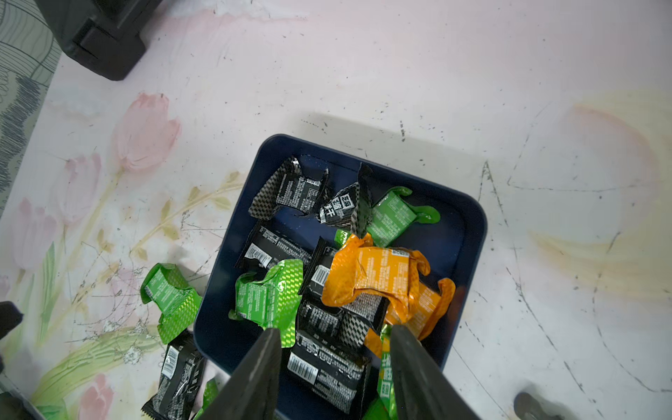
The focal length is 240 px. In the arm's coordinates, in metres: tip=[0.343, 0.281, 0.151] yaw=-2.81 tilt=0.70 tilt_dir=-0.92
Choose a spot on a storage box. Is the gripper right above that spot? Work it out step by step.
Storage box: pixel (450, 236)
Spot straight below the gripper: (365, 298)
Gap right in the image ≈ 0.073 m
Gap up in the image ≈ 0.049 m
Image right, in the arm's axes = (cos(yaw), sin(yaw)) = (cos(-2.81), sin(-2.81)) = (-0.946, -0.326)
Image up, in the arm's axes = (-sin(yaw), cos(yaw)) = (0.326, -0.946)
Move = gap right * image right + gap up * image up = 0.073 * (-0.946, -0.326) + 0.049 * (0.326, -0.946) = (-0.053, -0.070) m
Target = tip + move = (0.343, 0.281) + (-0.053, -0.070) = (0.290, 0.211) m
Distance to move = sqrt((-0.053)^2 + (-0.070)^2) = 0.088 m
Lined up (within 0.02 m)? 0.088 >= 0.02, so no
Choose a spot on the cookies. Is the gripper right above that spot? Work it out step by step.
Cookies: pixel (378, 276)
Spot straight below the gripper: (365, 298)
Gap right in the image ≈ 0.012 m
Gap up in the image ≈ 0.018 m
Image right, in the arm's axes = (cos(yaw), sin(yaw)) = (cos(-2.81), sin(-2.81)) = (-0.946, -0.326)
Image up, in the arm's axes = (-sin(yaw), cos(yaw)) = (0.326, -0.946)
Move = gap right * image right + gap up * image up = 0.012 * (-0.946, -0.326) + 0.018 * (0.326, -0.946) = (-0.005, -0.021) m
Target = tip + move = (0.343, 0.281) + (-0.005, -0.021) = (0.338, 0.260) m
Distance to move = sqrt((-0.005)^2 + (-0.021)^2) = 0.022 m
Lined up (within 0.02 m)? 0.022 >= 0.02, so no
